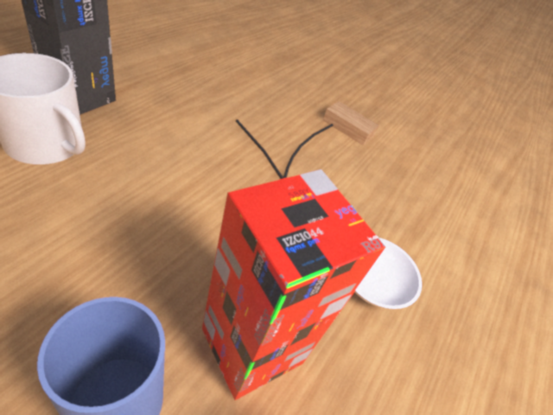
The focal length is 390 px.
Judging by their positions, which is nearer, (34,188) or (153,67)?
(34,188)

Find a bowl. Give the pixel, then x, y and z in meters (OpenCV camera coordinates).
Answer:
(391, 279), at (0.136, 0.085, 0.460)

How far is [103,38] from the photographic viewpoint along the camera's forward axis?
0.498 meters

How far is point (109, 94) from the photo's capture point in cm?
55.7

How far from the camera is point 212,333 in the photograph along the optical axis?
345 mm

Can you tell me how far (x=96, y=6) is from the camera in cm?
46.6

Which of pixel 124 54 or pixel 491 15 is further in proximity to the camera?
pixel 491 15

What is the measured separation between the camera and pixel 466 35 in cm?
114.3

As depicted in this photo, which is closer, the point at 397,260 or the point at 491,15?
the point at 397,260

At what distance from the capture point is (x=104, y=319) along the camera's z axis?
0.277 metres

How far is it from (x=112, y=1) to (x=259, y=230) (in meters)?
0.780

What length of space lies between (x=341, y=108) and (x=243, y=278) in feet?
1.573

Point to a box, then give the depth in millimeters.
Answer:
(282, 275), 205 millimeters

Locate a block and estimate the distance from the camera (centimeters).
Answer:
[351, 123], 63.4 centimeters

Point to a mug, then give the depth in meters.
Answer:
[38, 116], 0.419 meters

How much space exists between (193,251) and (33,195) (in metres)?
0.188

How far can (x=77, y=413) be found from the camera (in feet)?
0.716

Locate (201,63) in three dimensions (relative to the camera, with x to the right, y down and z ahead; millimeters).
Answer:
(-135, -259, 701)

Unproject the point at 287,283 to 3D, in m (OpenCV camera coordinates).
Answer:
(0.006, 0.039, 0.202)

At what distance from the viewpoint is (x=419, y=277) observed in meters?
0.444

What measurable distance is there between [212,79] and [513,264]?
54.5 cm
